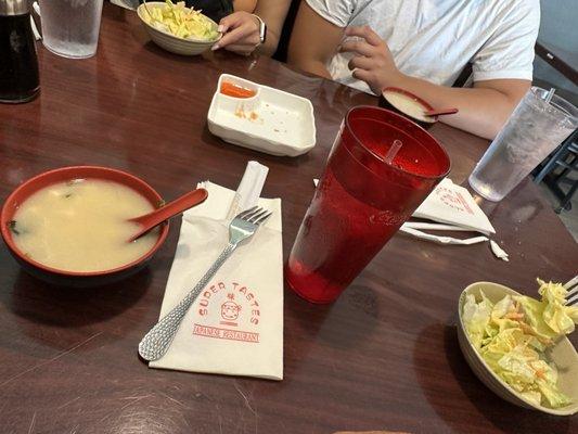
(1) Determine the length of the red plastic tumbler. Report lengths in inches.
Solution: 6.5
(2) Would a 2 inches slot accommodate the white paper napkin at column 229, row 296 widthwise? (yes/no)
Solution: no
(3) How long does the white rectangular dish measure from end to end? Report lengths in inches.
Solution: 5.0
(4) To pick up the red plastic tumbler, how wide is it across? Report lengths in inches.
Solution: 2.9
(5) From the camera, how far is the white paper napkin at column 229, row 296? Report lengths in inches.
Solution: 20.3
